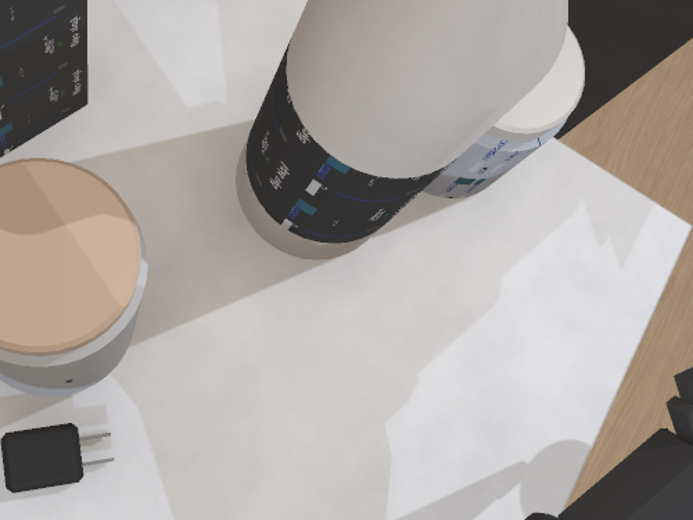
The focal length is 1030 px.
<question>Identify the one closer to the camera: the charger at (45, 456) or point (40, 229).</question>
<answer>Point (40, 229) is closer to the camera.</answer>
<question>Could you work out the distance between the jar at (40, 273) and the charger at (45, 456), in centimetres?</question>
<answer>~15.0 centimeters</answer>
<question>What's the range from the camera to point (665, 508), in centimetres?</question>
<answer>Estimated at 41.5 centimeters.</answer>
